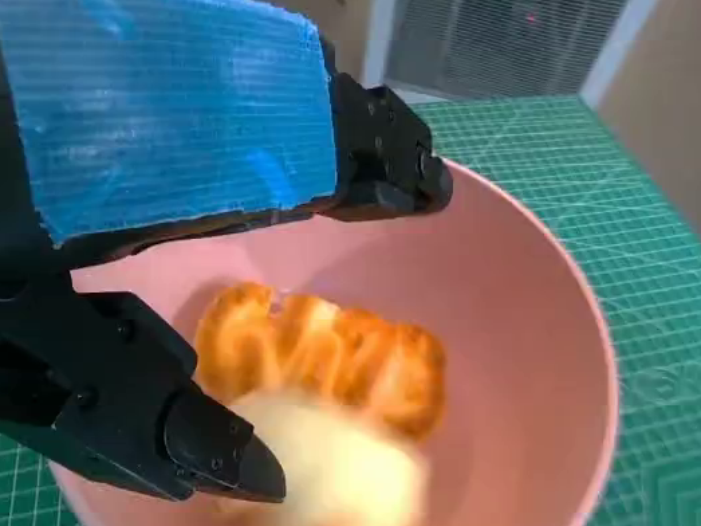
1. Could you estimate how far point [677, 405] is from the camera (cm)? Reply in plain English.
The z-distance from the camera to point [677, 405] is 28.3 centimetres.
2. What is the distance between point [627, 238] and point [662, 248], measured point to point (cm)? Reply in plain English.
Taking depth into account, point [627, 238] and point [662, 248] are 2.4 centimetres apart.
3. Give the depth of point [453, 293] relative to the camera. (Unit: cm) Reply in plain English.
Looking through the camera, point [453, 293] is about 25.6 centimetres away.
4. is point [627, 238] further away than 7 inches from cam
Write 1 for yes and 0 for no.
1
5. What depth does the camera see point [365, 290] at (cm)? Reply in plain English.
Relative to the camera, point [365, 290] sits at a depth of 27.1 centimetres.
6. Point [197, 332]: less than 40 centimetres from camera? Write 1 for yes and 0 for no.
1
